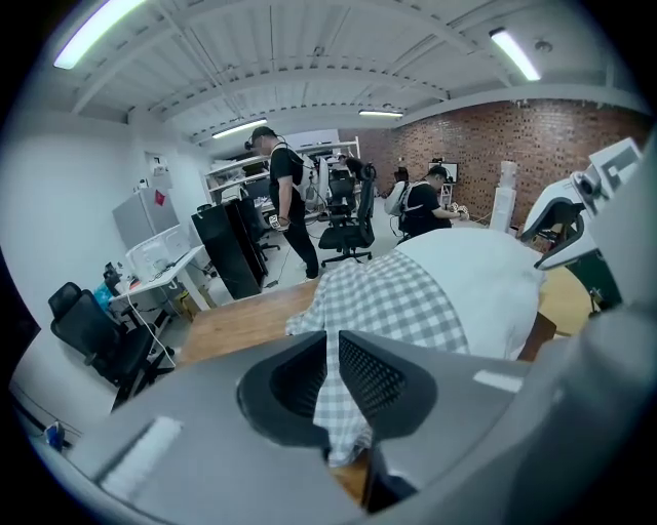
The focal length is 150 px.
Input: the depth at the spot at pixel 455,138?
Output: 2.32 metres.
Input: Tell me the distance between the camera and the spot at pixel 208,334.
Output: 0.38 metres.
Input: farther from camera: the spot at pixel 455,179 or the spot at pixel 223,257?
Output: The spot at pixel 455,179.
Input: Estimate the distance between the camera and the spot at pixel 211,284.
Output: 1.84 metres.
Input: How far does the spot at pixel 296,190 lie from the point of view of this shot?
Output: 1.24 metres.
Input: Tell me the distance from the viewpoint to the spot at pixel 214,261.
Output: 1.30 metres.
